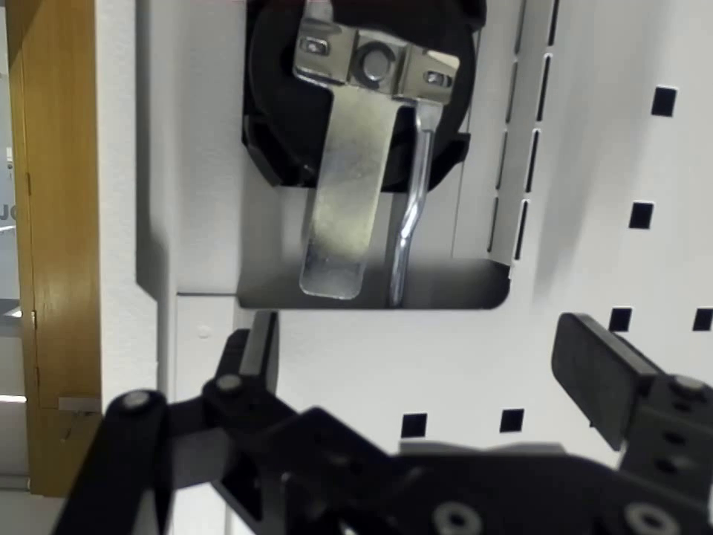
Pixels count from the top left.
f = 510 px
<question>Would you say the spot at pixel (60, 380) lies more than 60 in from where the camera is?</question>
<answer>Yes</answer>
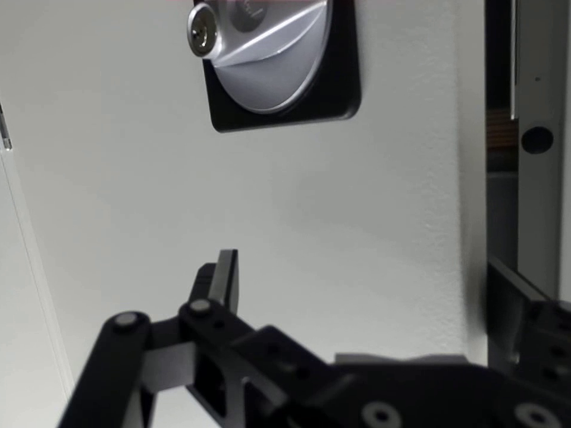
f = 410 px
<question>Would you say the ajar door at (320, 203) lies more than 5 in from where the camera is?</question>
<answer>Yes</answer>
